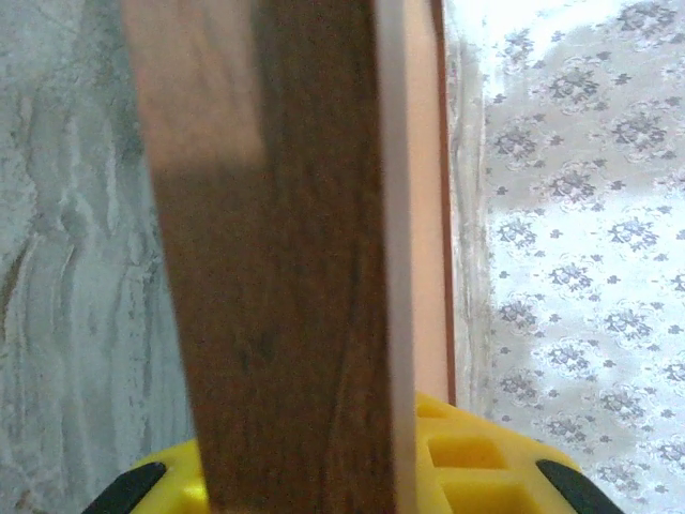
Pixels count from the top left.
how far away is the spot at 598,236 from the camera in this shot
A rough figure will do.

I'd say 0.50 m.

how far away is the spot at 399,365 from the camera in this shot
A rough figure will do.

I'd say 0.05 m.

how far away is the spot at 666,67 from the camera in this shot
A rough figure will do.

I'd say 0.43 m.

how far away is the spot at 156,254 from the camera in this shot
A rough figure will do.

I'd say 0.14 m.

how far away is the spot at 584,217 from the camera in this shot
A rough figure will do.

I'd say 0.51 m.

how far away is the spot at 532,451 from the camera in this shot
A rough figure will do.

I'd say 0.07 m.

Tell me if the spot at 6,300 is nearer to the camera than 0.05 m.

No

What distance separates the spot at 584,217 from the spot at 6,300? A rough figure will do.

Somewhere around 0.56 m.

